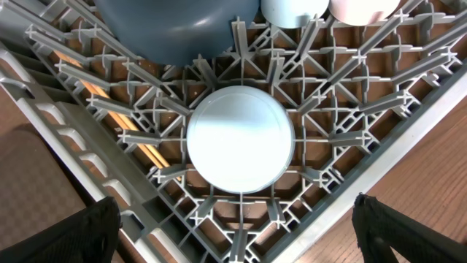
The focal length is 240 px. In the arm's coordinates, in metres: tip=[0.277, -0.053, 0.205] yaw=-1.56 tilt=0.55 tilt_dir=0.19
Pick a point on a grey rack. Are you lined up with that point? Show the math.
Grey rack: at (46, 90)
Going straight down, the gripper lands at: (246, 183)
Offset right in the picture ~ -0.249 m
Offset up in the picture ~ 0.103 m
Picture right, in the arm's axes = (cos(yaw), sin(yaw)) = (cos(-1.56), sin(-1.56)) = (0.011, -1.000)
Picture up, in the arm's axes = (-sin(yaw), cos(yaw)) = (1.000, 0.011)
Move = offset right * picture right + offset up * picture up = -0.249 * (0.011, -1.000) + 0.103 * (1.000, 0.011) = (0.100, 0.250) m
Goal = tip + move = (0.277, -0.053) + (0.100, 0.250) = (0.377, 0.197) m
Length of the move = sqrt(0.100**2 + 0.250**2) = 0.269 m
Lined up (within 0.02 m)? 0.269 >= 0.02, so no
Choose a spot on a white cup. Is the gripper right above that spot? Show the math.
White cup: at (289, 14)
Going straight down, the gripper lands at: (246, 183)
Offset right in the picture ~ 0.044 m
Offset up in the picture ~ 0.174 m
Picture right, in the arm's axes = (cos(yaw), sin(yaw)) = (cos(-1.56), sin(-1.56)) = (0.011, -1.000)
Picture up, in the arm's axes = (-sin(yaw), cos(yaw)) = (1.000, 0.011)
Move = offset right * picture right + offset up * picture up = 0.044 * (0.011, -1.000) + 0.174 * (1.000, 0.011) = (0.174, -0.042) m
Goal = tip + move = (0.277, -0.053) + (0.174, -0.042) = (0.451, -0.095) m
Length of the move = sqrt(0.174**2 + (-0.042)**2) = 0.179 m
Lined up (within 0.02 m)? 0.179 >= 0.02, so no
